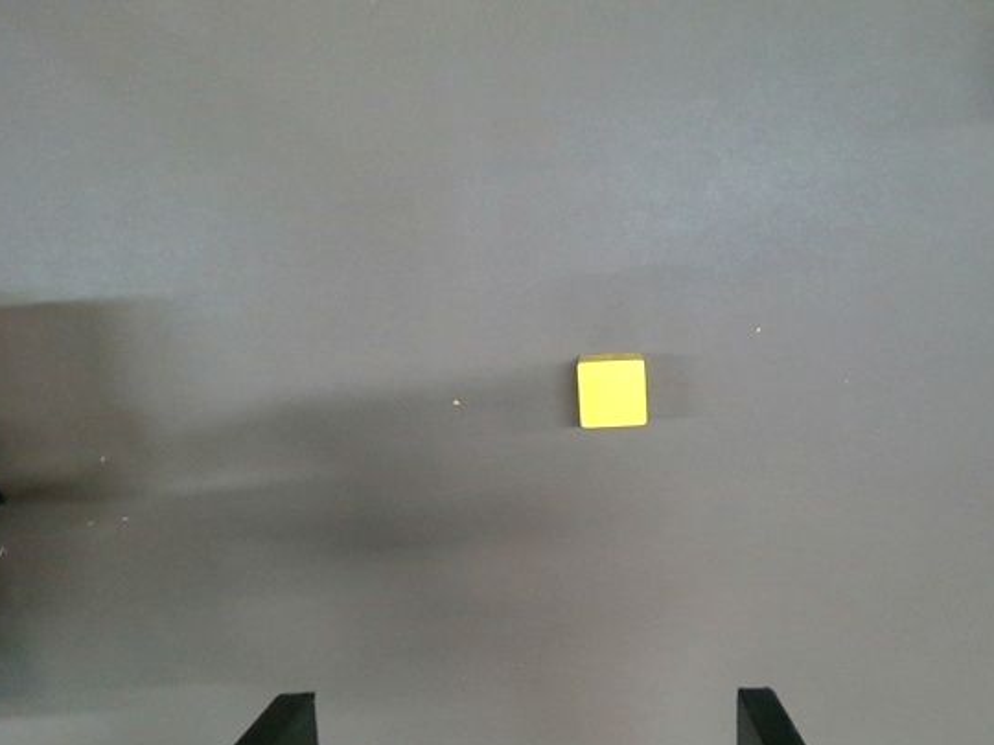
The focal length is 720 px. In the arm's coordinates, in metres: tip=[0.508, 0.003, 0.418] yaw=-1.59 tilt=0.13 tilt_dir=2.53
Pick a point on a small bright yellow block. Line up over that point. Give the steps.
Small bright yellow block: at (613, 387)
Where the gripper would land: (591, 413)
Gap right in the image ≈ 0.017 m
Gap up in the image ≈ 0.019 m
Image right, in the arm's axes = (cos(yaw), sin(yaw)) = (cos(-1.59), sin(-1.59)) = (-0.019, -1.000)
Image up, in the arm's axes = (-sin(yaw), cos(yaw)) = (1.000, -0.019)
Move = gap right × image right + gap up × image up = 0.017 × (-0.019, -1.000) + 0.019 × (1.000, -0.019) = (0.019, -0.017) m
Goal = tip + move = (0.508, 0.003) + (0.019, -0.017) = (0.527, -0.014) m
Distance to move = √(0.019² + (-0.017)²) = 0.025 m
Lined up to begin with (within 0.02 m)? 0.025 ≥ 0.02, so no
